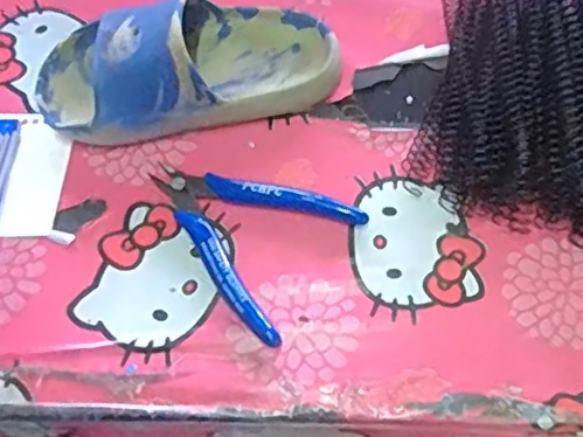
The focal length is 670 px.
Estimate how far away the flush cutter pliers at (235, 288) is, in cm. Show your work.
Opposite edges: (155, 178), (367, 220)
Physical size across the view ~ 12.1 cm
Apparent size = sqrt((367 - 155)**2 + (220 - 178)**2) = 216 px
Distance from the camera = focal length * physical size / apparent size = 670 * 12.1 / 216 = 37.5 cm
